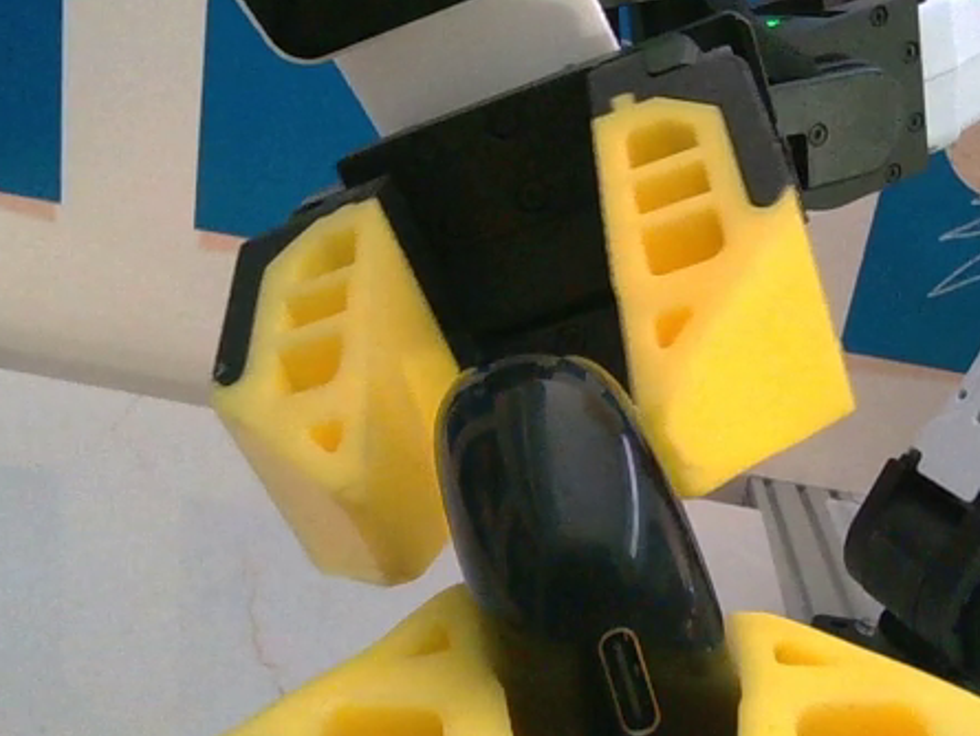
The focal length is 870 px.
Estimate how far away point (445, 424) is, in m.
0.079
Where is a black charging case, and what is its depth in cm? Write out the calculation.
Location: (586, 624)
Edges: (485, 629), (701, 558)
Apparent span = √((701 − 485)² + (629 − 558)²) = 227 px
True span ≈ 1.8 cm
Distance from the camera = focal length × true span / apparent span = 870 × 1.8 / 227 = 6.9 cm
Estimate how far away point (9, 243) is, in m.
0.710
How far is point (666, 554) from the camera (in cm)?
6.9
